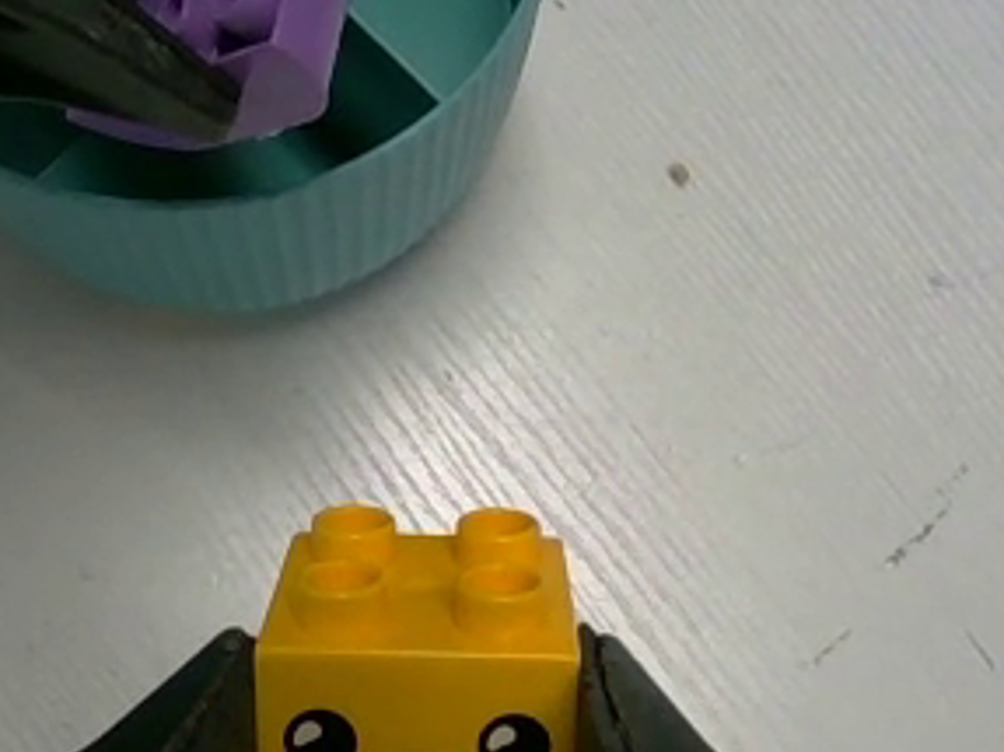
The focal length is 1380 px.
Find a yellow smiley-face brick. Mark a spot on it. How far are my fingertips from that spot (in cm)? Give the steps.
Where the fingertips would meet: at (422, 666), depth ~ 14.9 cm
Yellow smiley-face brick: at (421, 652), depth ~ 13.1 cm
Ahead = object depth - fingertip depth = 13.1 - 14.9 = -1.8 cm
Right of the fingertips ~ 0.1 cm
Down from the fingertips ~ -0.3 cm
Total distance = sqrt(ahead**2 + right**2 + down**2) = sqrt((-1.8)**2 + 0.1**2 + (-0.3)**2) = 1.8 cm
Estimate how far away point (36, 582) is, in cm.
32.8
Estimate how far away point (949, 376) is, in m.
0.355
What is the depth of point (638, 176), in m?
0.357
